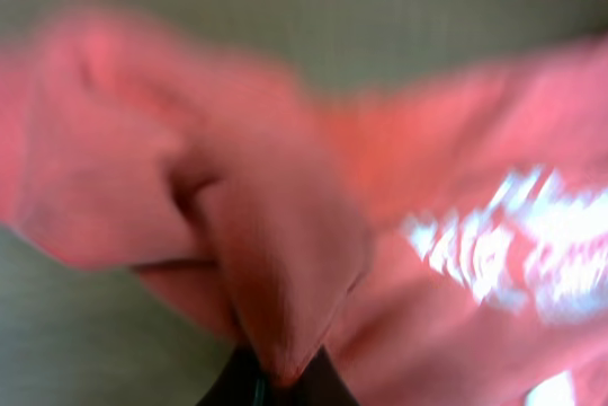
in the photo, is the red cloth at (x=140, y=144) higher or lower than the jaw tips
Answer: higher
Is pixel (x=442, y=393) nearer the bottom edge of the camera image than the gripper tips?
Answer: yes
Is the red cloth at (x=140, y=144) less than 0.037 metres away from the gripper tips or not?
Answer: no
